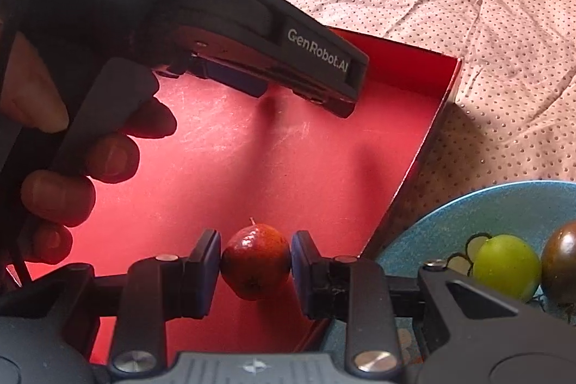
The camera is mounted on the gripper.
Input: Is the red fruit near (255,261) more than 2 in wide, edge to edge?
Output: no
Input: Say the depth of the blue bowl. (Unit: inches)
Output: 6.2 in
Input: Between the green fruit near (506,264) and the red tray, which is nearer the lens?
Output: the green fruit
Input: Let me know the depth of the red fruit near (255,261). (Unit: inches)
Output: 5.1 in
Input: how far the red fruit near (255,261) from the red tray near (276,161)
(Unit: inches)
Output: 4.2 in
